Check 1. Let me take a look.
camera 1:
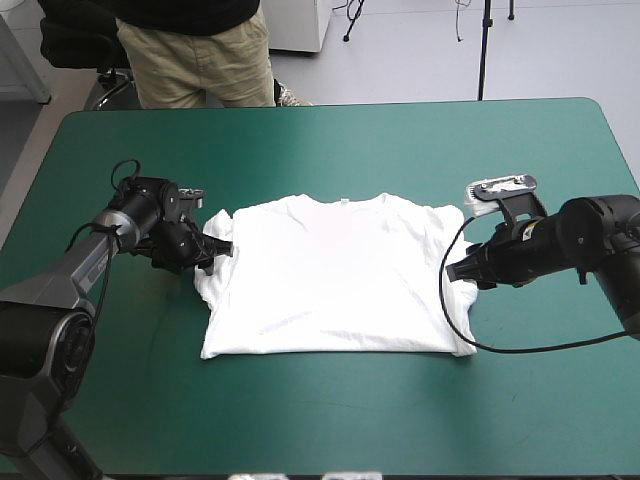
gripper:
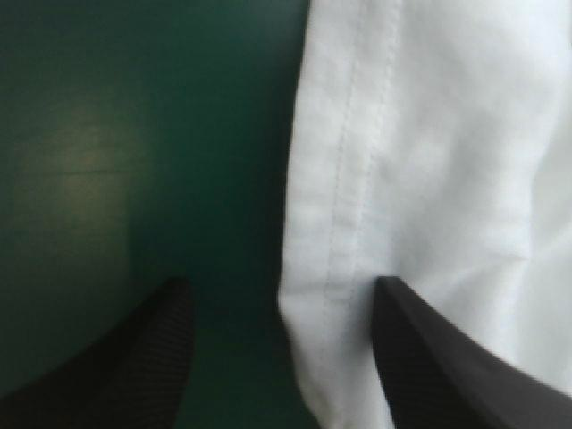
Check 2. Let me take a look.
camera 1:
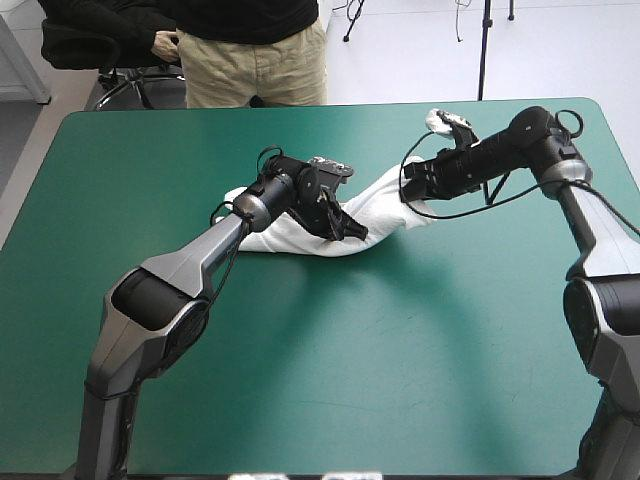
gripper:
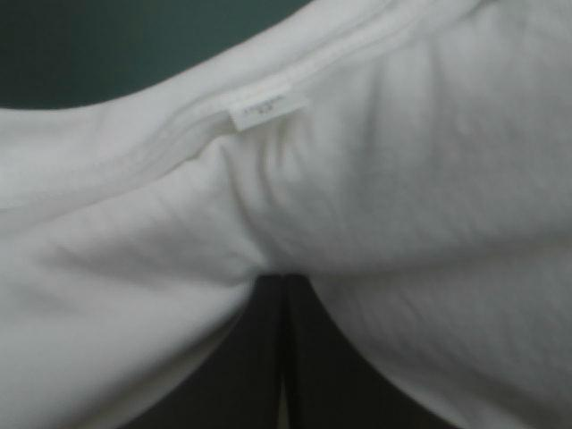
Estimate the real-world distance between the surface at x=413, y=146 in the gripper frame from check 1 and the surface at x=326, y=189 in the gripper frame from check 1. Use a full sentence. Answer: The distance from the surface at x=413, y=146 in the gripper frame from check 1 to the surface at x=326, y=189 in the gripper frame from check 1 is 26 millimetres.
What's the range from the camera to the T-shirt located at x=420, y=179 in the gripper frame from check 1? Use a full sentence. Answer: Looking through the camera, the T-shirt located at x=420, y=179 in the gripper frame from check 1 is about 119 millimetres away.
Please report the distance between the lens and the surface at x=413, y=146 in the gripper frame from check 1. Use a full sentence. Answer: From where the picture was taken, the surface at x=413, y=146 in the gripper frame from check 1 is about 118 millimetres away.
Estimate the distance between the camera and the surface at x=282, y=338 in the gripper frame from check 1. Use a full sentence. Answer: Along the camera's viewing axis, the surface at x=282, y=338 in the gripper frame from check 1 is 135 millimetres out.
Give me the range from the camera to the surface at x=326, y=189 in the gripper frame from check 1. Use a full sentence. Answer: The camera is separated from the surface at x=326, y=189 in the gripper frame from check 1 by 117 millimetres.
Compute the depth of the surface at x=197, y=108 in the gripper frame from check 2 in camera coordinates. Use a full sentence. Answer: The surface at x=197, y=108 in the gripper frame from check 2 lies at roughly 116 millimetres from the camera.
